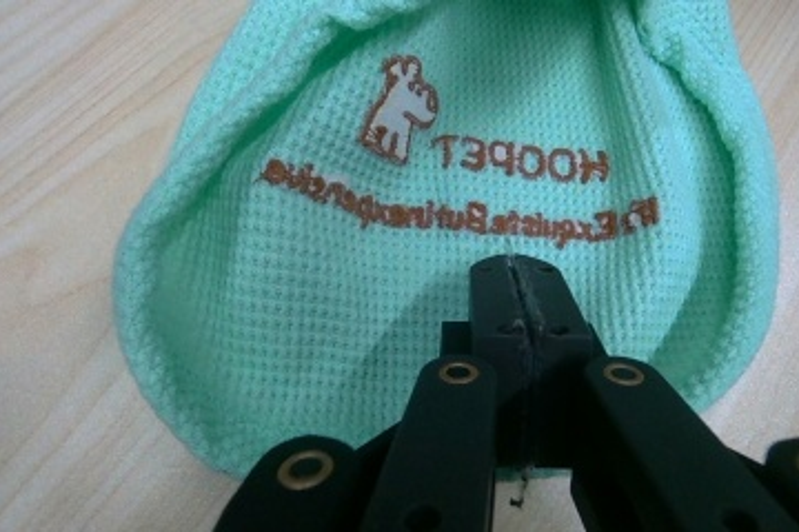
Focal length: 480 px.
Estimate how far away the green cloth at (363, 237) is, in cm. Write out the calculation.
True size ~ 14.4 cm
Endpoints: (125, 237), (775, 237)
Size in the image = 775 - 125 = 650 px
Distance = focal length * true size / size in the image = 480 * 14.4 / 650 = 10.6 cm
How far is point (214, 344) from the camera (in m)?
0.088
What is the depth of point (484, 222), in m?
0.115
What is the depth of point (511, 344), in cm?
7.3
